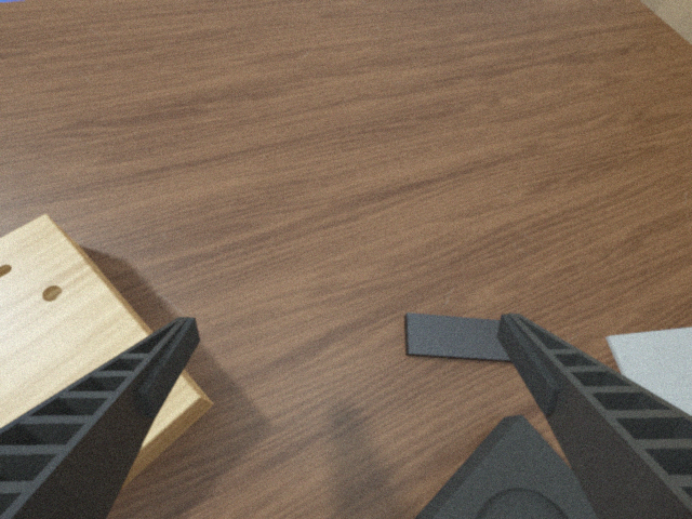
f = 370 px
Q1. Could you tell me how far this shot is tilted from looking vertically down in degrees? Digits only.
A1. 28

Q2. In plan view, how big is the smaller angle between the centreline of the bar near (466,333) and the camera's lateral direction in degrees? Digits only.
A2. 2

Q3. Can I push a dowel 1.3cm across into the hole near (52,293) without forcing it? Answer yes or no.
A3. no

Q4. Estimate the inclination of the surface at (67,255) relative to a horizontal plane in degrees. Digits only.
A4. 0

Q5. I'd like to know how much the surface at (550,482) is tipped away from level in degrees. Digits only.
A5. 0

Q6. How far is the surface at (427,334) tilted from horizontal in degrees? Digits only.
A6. 0

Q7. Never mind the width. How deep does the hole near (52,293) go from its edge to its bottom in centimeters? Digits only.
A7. 0.4

